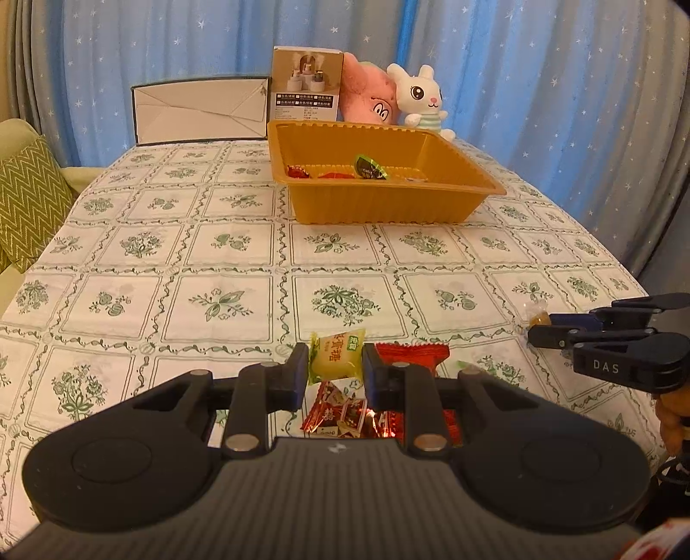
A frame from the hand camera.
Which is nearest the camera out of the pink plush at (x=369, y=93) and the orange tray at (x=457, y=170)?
the orange tray
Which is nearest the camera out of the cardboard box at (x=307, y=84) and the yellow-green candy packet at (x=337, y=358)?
the yellow-green candy packet
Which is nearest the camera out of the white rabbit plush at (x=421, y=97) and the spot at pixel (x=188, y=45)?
the white rabbit plush at (x=421, y=97)
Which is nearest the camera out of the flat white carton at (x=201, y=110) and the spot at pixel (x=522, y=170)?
the flat white carton at (x=201, y=110)
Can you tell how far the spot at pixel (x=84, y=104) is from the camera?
about 31.1 in
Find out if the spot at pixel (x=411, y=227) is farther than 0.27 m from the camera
yes
